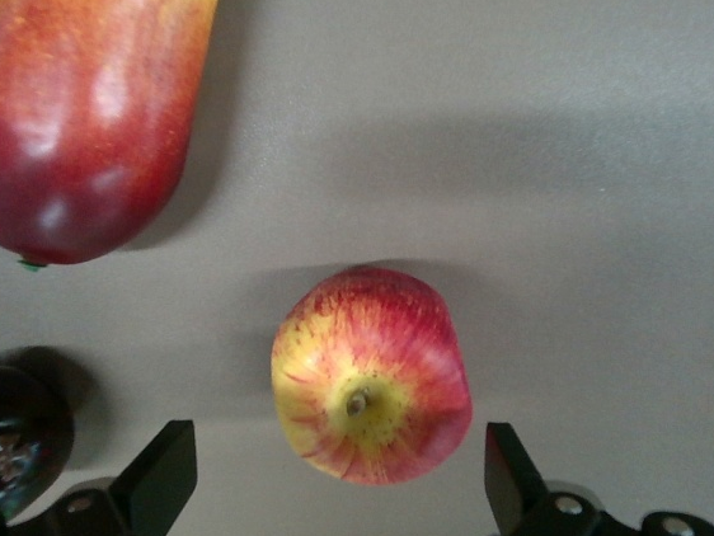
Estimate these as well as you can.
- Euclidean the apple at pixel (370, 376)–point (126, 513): 7.2 cm
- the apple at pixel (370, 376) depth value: 15.1 cm
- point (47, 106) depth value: 14.0 cm
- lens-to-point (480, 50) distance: 18.7 cm
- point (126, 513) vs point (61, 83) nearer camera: point (126, 513)
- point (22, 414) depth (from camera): 18.7 cm
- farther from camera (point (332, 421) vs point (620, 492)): point (620, 492)
